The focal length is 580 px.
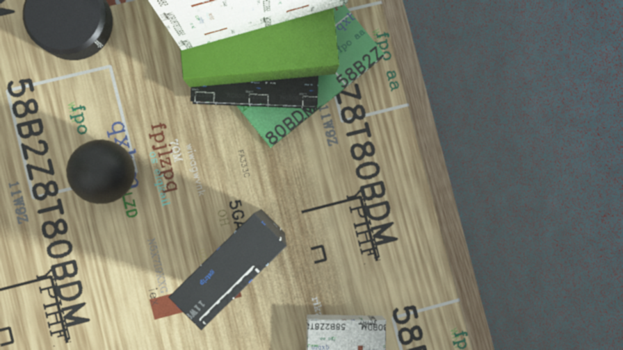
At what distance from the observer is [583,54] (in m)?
0.693

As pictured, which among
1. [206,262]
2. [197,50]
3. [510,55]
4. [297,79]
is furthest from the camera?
[510,55]

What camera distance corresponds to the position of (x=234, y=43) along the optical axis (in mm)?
572

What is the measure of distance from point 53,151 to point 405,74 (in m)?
0.906

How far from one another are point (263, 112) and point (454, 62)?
61.4 centimetres

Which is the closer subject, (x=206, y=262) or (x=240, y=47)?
(x=206, y=262)

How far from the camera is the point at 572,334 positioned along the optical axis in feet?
2.993

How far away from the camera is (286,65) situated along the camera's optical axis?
573 mm

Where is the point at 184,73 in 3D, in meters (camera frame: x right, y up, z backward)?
(-0.124, 0.099, -0.568)

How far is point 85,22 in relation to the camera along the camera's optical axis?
1.974 feet

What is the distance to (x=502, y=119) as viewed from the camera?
3.184ft

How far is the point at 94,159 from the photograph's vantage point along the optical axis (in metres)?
0.567

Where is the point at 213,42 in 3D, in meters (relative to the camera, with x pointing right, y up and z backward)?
(-0.097, 0.130, -0.571)

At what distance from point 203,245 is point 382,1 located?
0.919 m

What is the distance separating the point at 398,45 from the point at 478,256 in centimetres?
51.6

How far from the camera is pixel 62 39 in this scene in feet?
1.968

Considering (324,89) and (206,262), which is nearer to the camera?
(206,262)
